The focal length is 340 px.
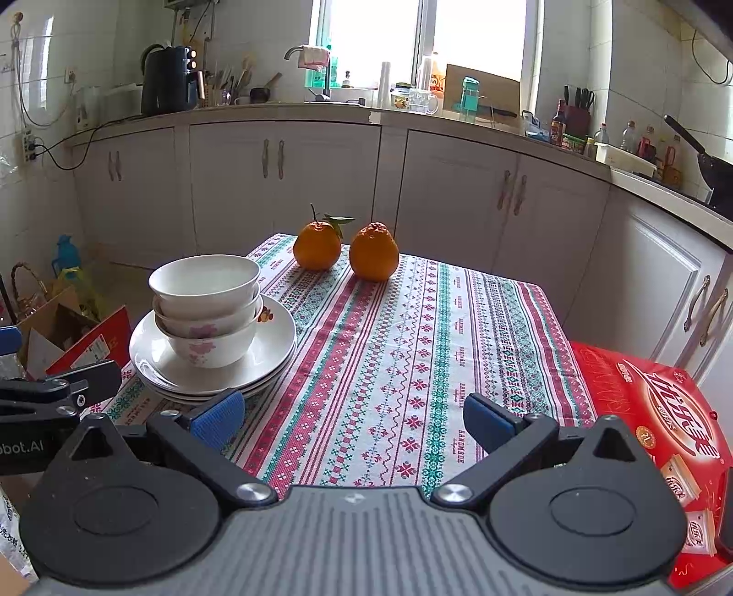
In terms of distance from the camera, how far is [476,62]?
122.7 cm

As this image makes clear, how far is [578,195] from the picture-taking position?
0.953 meters

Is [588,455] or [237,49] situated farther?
[237,49]

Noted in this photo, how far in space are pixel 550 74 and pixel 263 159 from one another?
1.367 m

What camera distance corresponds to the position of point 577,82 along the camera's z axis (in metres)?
1.073

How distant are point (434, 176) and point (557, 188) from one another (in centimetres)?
43.9

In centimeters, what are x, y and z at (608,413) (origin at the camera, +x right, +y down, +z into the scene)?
(33.6, 13.1, 34.7)

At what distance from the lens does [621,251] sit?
84.3 cm

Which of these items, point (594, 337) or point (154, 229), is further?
point (154, 229)

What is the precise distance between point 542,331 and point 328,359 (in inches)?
13.27

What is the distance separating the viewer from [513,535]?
0.134 feet

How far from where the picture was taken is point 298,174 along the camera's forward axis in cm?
112.6

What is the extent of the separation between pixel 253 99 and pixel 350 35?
1.910 ft

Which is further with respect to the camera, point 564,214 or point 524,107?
point 524,107

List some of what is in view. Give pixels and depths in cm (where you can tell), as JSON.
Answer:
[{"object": "patterned tablecloth", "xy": [435, 349], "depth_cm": 42.3}, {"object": "red box", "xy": [660, 413]}, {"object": "bowls", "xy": [206, 307], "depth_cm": 26.6}]

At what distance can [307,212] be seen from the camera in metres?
1.198

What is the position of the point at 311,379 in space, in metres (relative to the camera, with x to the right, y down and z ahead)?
(-0.046, 0.069, 0.358)

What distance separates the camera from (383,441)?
29.9 cm
